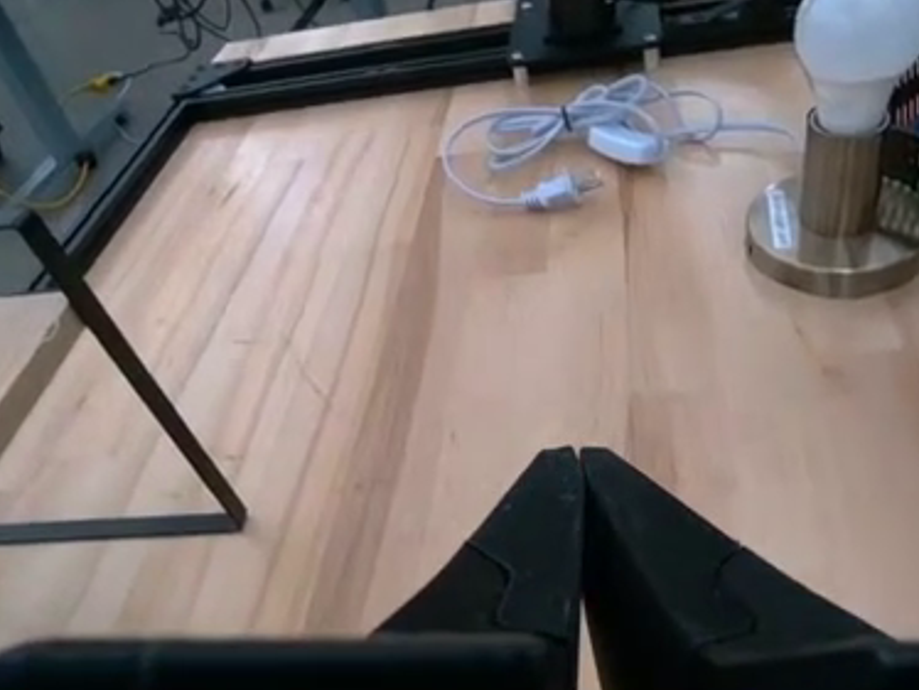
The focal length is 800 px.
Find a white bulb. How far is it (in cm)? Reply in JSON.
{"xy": [863, 15], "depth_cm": 35.3}
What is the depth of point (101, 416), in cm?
46.2
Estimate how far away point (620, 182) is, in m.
0.54
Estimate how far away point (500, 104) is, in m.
0.65
